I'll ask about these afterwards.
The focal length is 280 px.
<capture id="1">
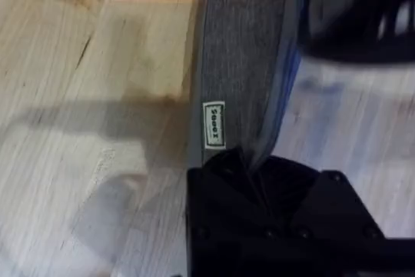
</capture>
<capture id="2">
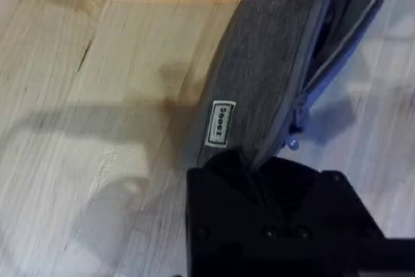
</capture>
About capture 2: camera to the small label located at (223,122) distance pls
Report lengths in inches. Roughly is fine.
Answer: 8
